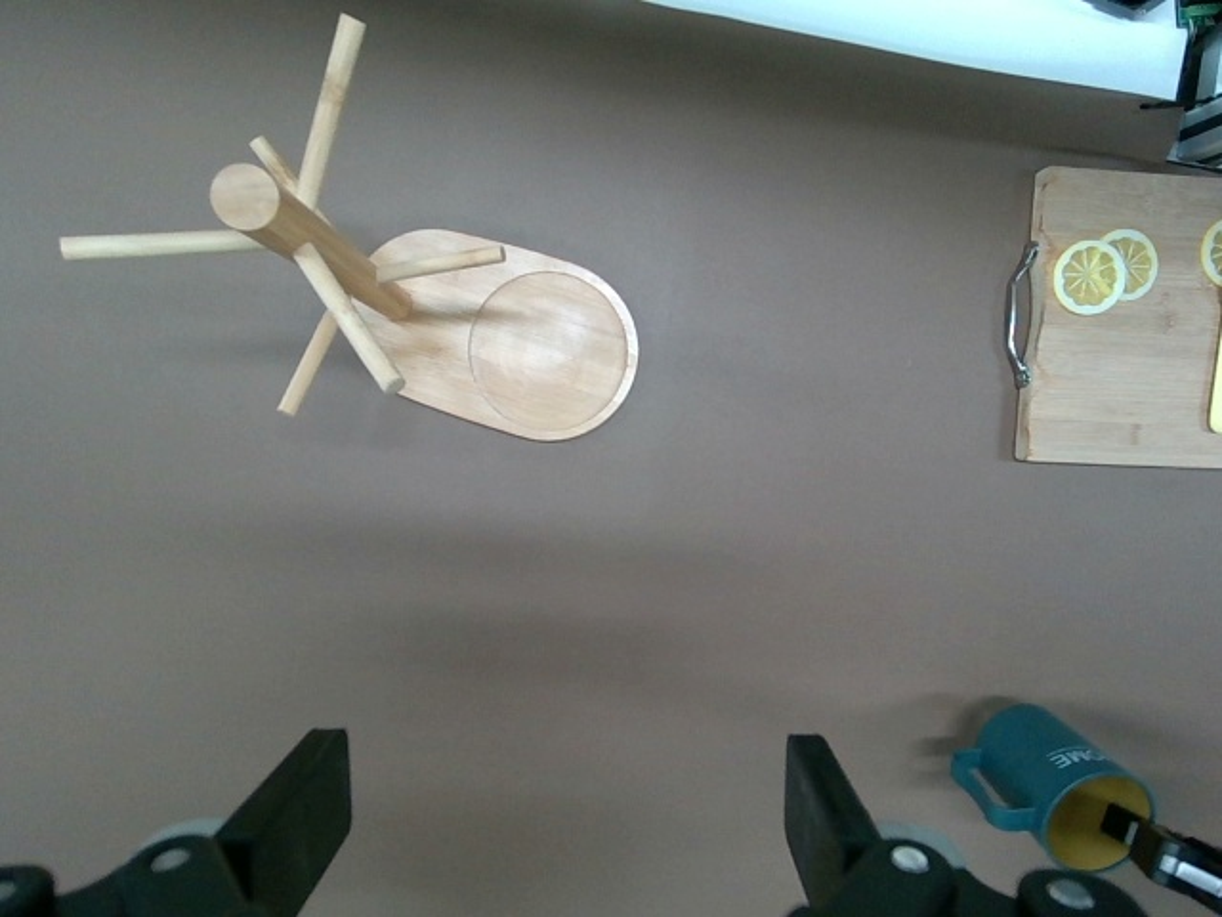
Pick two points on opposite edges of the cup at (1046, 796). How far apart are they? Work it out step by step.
Physical span ~ 8.3 cm
Opposite edges: (1022, 830), (1088, 741)
Span in the image = sqrt((1088 - 1022)**2 + (830 - 741)**2) = 111 px
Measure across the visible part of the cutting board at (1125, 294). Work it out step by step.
Physical span ~ 23.6 cm
Opposite edges: (1118, 465), (1131, 173)
Span in the image = sqrt((1131 - 1118)**2 + (465 - 173)**2) = 292 px
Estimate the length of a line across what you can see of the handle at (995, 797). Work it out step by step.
Physical span ~ 8.3 cm
Opposite edges: (955, 753), (1024, 830)
Span in the image = sqrt((1024 - 955)**2 + (830 - 753)**2) = 103 px
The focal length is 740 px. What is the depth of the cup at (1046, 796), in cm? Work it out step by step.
Distance from the camera = focal length * physical span / span in the image = 740 * 8.3 / 111 = 55.3 cm
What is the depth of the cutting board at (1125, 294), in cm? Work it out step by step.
Distance from the camera = focal length * physical span / span in the image = 740 * 23.6 / 292 = 59.8 cm
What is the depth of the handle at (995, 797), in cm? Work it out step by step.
Distance from the camera = focal length * physical span / span in the image = 740 * 8.3 / 103 = 59.6 cm
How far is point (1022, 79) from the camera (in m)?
0.59
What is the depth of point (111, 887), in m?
0.10
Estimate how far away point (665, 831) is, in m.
0.61
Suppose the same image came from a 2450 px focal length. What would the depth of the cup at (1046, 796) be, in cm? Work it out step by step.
Distance from the camera = focal length * physical span / span in the image = 2450 * 8.3 / 111 = 183.2 cm
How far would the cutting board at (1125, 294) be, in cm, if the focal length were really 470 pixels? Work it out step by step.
Distance from the camera = focal length * physical span / span in the image = 470 * 23.6 / 292 = 38.0 cm
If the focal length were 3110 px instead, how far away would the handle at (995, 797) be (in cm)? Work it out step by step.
Distance from the camera = focal length * physical span / span in the image = 3110 * 8.3 / 103 = 250.6 cm
